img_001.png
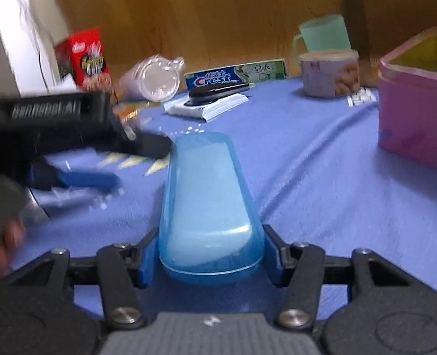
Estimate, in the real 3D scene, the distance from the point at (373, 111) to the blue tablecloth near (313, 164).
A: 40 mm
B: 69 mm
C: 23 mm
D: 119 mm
D
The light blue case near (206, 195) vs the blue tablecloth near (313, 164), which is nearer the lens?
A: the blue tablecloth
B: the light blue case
B
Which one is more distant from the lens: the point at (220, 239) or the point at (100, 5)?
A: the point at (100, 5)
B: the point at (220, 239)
A
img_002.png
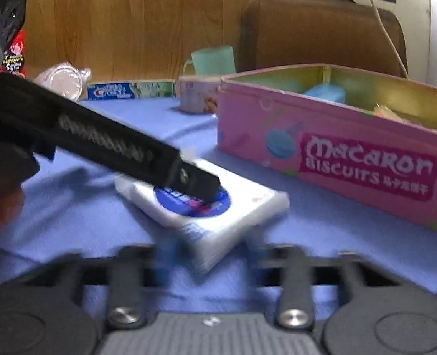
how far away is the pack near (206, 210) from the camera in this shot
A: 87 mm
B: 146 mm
B
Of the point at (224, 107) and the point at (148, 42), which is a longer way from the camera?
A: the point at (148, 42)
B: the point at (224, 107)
A
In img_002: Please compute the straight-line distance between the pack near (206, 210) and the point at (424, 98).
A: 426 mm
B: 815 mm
A
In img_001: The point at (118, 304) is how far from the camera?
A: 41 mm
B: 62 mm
B
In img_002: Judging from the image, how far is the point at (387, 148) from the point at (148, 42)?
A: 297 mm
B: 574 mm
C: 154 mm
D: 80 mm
B
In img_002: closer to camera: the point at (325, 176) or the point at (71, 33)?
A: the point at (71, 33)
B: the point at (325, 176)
B
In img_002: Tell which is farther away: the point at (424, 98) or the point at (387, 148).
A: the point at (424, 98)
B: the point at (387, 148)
A
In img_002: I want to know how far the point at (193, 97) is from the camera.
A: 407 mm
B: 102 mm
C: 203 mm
A
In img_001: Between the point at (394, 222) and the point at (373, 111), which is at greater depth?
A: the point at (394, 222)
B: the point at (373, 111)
B
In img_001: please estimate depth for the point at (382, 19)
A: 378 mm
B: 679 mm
A
